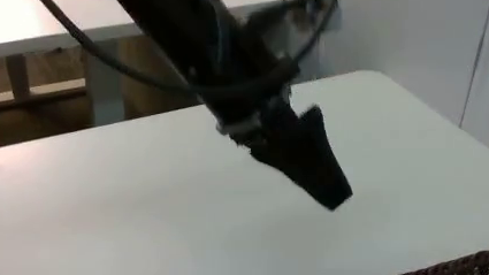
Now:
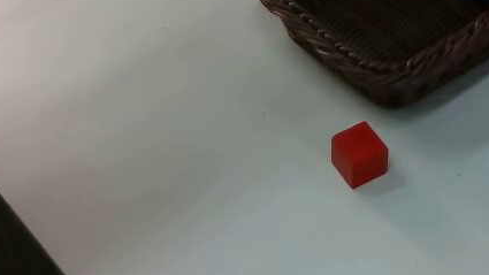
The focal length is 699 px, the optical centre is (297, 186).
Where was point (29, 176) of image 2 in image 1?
out of view
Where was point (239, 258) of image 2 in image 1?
out of view
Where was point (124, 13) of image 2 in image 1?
out of view
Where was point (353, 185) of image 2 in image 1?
out of view
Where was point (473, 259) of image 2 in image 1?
out of view
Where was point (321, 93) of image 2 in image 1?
out of view
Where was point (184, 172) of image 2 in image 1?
out of view
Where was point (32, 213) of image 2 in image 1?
out of view
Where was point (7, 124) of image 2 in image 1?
out of view
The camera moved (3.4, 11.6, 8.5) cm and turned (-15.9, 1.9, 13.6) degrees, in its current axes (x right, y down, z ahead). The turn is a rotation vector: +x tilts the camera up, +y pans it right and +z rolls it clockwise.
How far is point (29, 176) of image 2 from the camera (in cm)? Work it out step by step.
Same point in image 1: out of view, so can't triangulate
Depth ≈ 51.3 cm
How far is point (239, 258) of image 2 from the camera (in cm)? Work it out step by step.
Same point in image 1: out of view, so can't triangulate
Depth ≈ 45.7 cm
